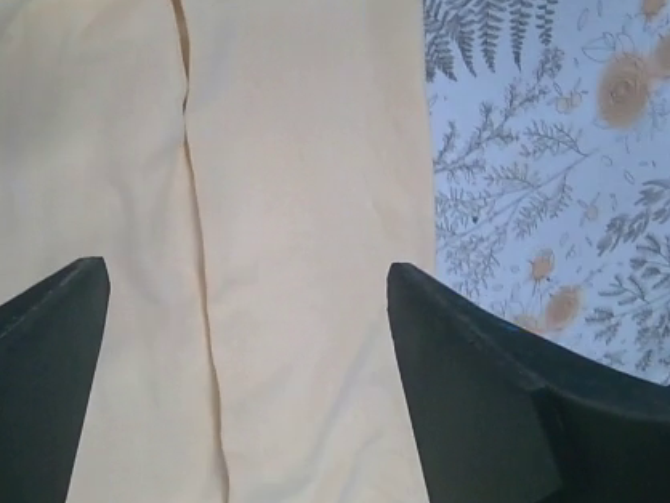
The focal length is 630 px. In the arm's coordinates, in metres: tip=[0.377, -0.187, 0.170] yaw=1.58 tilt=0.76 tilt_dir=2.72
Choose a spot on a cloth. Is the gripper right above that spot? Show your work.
Cloth: pixel (143, 16)
Spot straight below the gripper: (128, 175)
Gap right in the image: about 0.008 m
Gap up in the image: about 0.069 m
Image right, in the arm's axes = (cos(yaw), sin(yaw)) = (cos(1.58), sin(1.58)) = (-0.009, 1.000)
Image up, in the arm's axes = (-sin(yaw), cos(yaw)) = (-1.000, -0.009)
Move = gap right * image right + gap up * image up = 0.008 * (-0.009, 1.000) + 0.069 * (-1.000, -0.009) = (-0.069, 0.007) m
New position = tip + move = (0.377, -0.187) + (-0.069, 0.007) = (0.308, -0.180) m
Length of the move = sqrt((-0.069)^2 + 0.007^2) = 0.069 m
Lined up (within 0.02 m)? 0.069 >= 0.02, so no
